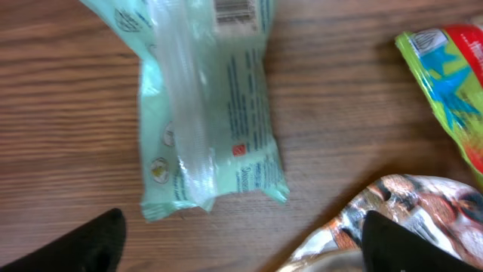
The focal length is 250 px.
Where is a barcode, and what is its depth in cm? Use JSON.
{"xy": [235, 15], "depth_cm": 8.3}
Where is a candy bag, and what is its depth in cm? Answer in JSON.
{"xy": [197, 40], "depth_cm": 8.4}
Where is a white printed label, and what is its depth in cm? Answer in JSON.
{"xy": [430, 38], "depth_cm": 10.3}
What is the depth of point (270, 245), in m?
0.169
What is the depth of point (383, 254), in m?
0.073
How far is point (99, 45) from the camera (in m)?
0.127
